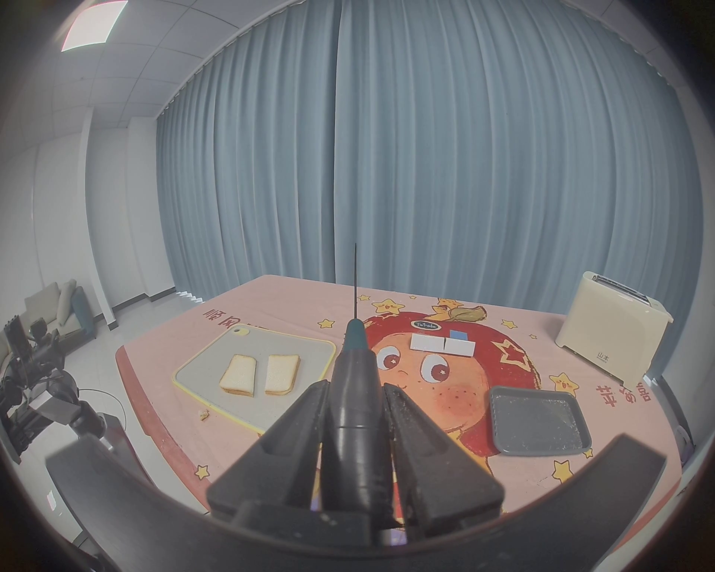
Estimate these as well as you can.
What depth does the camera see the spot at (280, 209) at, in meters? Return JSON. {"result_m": 1.222}
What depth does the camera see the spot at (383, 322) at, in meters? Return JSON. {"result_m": 0.430}
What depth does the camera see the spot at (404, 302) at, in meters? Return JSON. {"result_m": 0.517}
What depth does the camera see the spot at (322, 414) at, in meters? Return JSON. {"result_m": 0.067}
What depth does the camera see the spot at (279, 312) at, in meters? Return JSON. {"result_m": 0.468}
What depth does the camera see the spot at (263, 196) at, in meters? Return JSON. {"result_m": 1.258}
